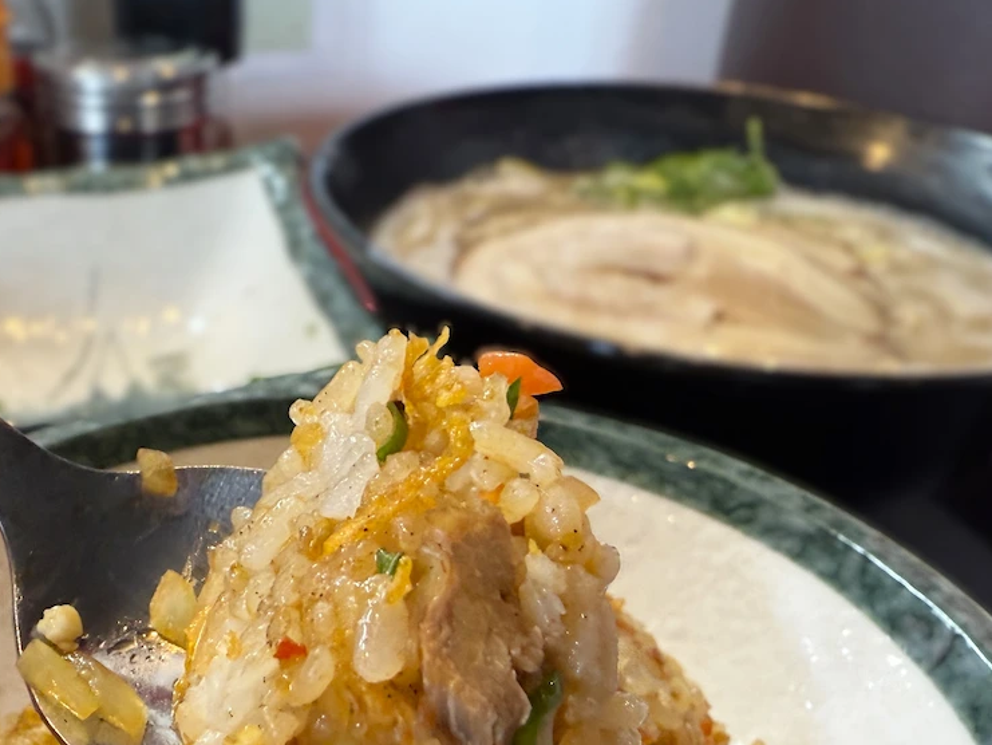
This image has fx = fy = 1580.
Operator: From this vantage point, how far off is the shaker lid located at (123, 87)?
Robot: About 18.1 in from the camera.
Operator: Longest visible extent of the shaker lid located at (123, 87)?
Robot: Roughly 1.9 in at its longest.
